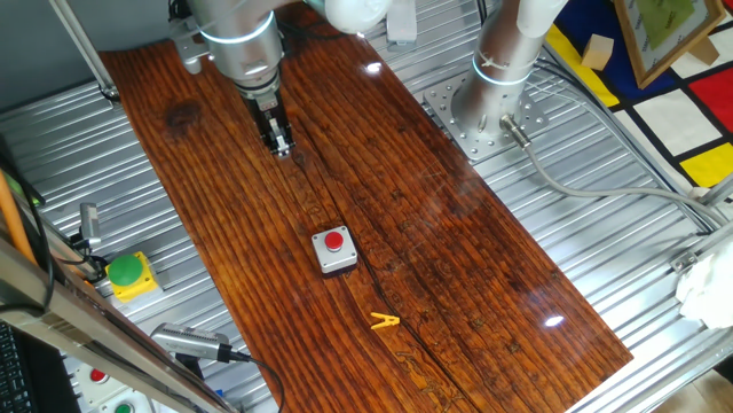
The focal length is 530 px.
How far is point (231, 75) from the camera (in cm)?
72.7
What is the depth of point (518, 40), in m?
0.97
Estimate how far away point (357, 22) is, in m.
0.62
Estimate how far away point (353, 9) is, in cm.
60.0
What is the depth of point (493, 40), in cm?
100.7
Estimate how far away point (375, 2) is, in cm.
61.4
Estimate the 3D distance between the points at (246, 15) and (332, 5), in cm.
11.9
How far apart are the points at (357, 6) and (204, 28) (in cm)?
20.2
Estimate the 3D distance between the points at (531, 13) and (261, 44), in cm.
48.2
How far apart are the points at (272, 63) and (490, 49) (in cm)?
48.6
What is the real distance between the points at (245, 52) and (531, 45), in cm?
56.5
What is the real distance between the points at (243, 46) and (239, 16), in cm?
4.8
